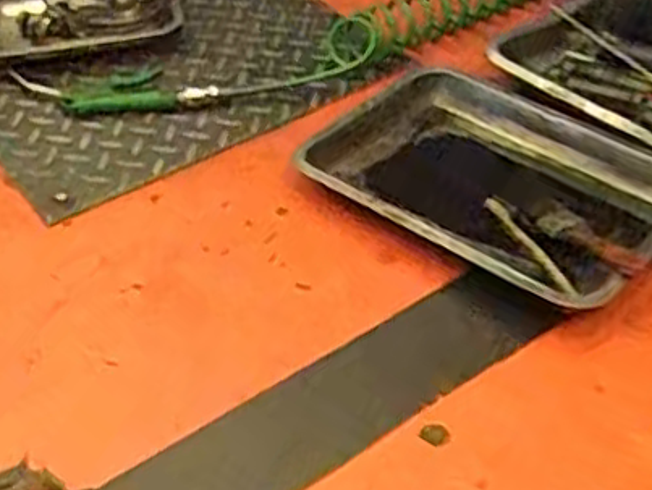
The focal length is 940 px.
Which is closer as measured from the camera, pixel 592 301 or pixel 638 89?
pixel 592 301

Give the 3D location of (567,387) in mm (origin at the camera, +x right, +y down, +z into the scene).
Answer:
(203, 120, 814)

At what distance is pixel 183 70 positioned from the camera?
1.23 meters

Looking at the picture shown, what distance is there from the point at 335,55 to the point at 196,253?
39.1 centimetres

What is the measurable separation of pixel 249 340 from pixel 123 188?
0.30 metres

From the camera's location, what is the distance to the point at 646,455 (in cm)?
77.3

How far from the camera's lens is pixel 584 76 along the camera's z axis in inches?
45.58

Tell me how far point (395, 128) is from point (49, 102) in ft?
1.40

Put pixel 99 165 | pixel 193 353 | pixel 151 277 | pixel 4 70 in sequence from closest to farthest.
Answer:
1. pixel 193 353
2. pixel 151 277
3. pixel 99 165
4. pixel 4 70

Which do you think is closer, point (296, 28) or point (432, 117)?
point (432, 117)

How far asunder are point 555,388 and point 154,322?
1.161 feet

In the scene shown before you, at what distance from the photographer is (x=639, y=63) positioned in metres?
1.19

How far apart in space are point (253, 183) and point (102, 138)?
8.68 inches

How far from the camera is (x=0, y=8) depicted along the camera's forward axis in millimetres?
1291

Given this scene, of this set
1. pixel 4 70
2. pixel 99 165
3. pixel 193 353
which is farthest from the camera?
pixel 4 70

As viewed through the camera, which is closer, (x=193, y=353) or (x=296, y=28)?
(x=193, y=353)

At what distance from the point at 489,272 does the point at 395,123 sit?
274mm

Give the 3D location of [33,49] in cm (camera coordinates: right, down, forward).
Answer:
(-39.1, -26.1, 122.9)

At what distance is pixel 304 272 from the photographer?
0.92 meters

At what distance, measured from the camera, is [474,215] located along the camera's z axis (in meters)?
0.98

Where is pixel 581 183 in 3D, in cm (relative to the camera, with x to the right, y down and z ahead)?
(27.6, -6.7, 103.6)

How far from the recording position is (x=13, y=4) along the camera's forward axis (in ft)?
4.24

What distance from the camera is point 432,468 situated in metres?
0.74
